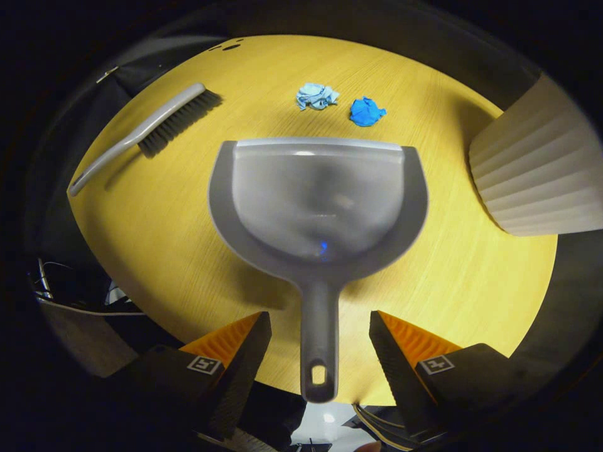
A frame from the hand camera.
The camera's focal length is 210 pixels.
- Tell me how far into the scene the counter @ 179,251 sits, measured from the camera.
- 189 millimetres.
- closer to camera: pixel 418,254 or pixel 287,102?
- Pixel 418,254.
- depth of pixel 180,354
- 68 millimetres.
